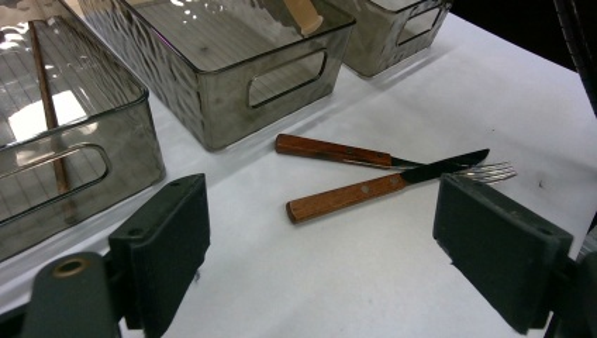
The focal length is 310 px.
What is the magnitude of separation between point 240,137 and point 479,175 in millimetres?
214

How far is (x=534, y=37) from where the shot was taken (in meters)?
0.56

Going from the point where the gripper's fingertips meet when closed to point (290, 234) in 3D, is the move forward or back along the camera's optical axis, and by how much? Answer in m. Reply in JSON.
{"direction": "forward", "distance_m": 0.100}

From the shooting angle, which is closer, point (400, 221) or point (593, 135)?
point (400, 221)

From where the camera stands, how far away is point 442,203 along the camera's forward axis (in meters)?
0.09

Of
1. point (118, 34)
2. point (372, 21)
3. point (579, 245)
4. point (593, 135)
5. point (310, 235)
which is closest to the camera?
point (310, 235)

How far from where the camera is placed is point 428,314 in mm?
193

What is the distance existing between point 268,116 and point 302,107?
0.150 ft

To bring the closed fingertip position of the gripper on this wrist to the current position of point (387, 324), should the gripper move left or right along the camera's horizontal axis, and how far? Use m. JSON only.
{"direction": "right", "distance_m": 0.045}

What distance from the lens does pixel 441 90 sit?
1.158ft

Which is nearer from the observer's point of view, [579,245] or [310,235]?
[310,235]

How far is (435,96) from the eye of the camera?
0.34 metres

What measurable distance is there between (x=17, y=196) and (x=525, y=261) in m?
0.27

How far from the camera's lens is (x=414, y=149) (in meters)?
0.28

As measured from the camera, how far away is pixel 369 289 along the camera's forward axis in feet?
0.65

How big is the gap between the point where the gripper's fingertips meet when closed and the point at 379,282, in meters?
0.12

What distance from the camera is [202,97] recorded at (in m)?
0.20

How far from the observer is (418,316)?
0.626ft

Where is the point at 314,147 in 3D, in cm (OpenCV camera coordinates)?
(1.3, -1.8, 25.5)

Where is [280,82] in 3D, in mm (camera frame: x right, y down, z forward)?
(-18, -89, 312)

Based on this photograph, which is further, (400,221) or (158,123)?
(158,123)

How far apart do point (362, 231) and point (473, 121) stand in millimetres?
199

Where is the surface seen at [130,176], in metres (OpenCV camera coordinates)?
(-0.109, 0.005, 0.196)

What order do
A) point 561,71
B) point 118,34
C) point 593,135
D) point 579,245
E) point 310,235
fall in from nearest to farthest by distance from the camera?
point 310,235
point 579,245
point 118,34
point 593,135
point 561,71

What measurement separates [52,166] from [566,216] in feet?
1.35

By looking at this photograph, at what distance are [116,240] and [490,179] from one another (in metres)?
0.30

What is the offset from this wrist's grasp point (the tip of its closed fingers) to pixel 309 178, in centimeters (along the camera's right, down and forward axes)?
(-0.1, 0.0, 13.2)
